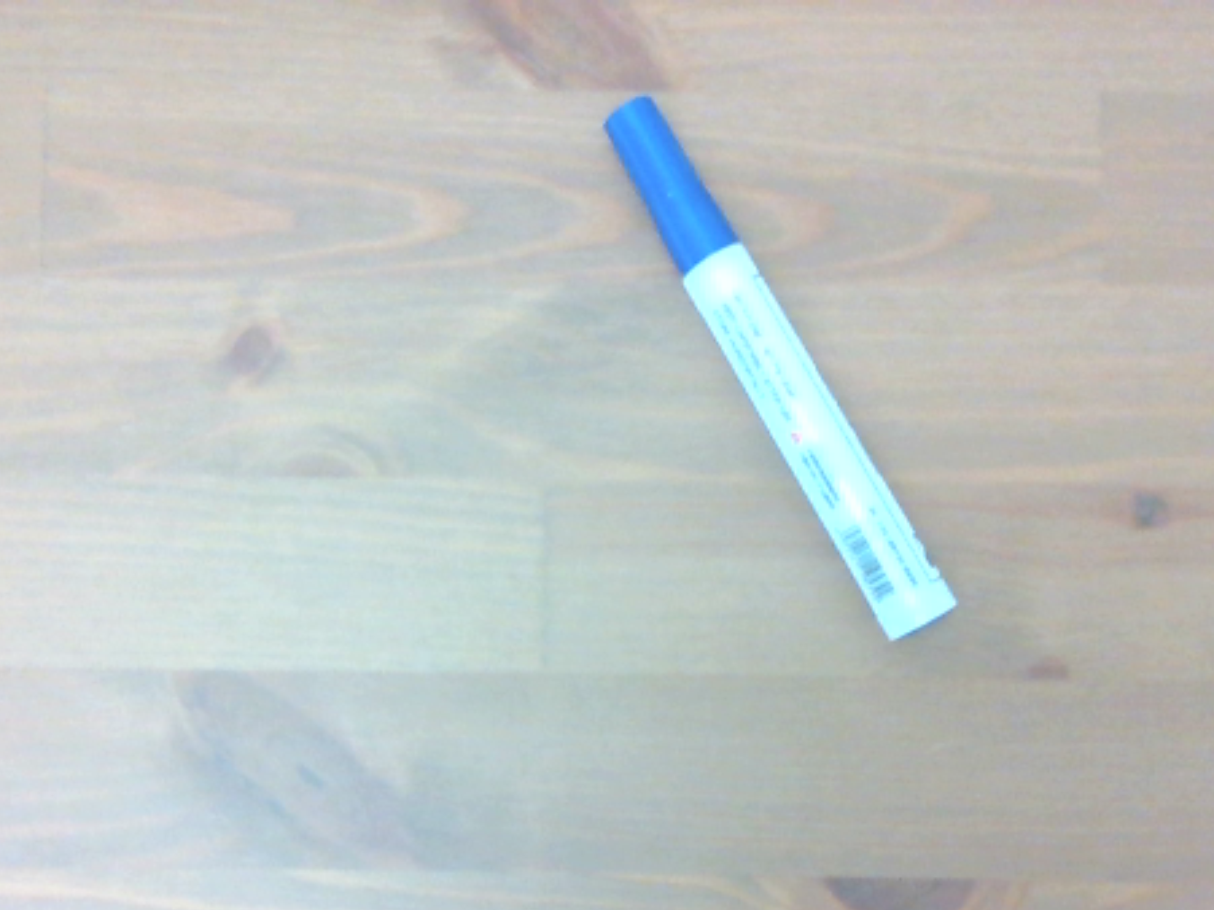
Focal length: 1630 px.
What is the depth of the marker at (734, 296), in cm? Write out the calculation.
Physical size ≈ 13.3 cm
Opposite edges: (624, 106), (925, 626)
Size in pixels = √((925 − 624)² + (626 − 106)²) = 601 px
Depth = focal length × physical size ÷ size in pixels = 1630 × 13.3 ÷ 601 = 36.1 cm
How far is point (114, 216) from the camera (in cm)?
37.8
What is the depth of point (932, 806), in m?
0.370
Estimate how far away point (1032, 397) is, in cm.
37.3
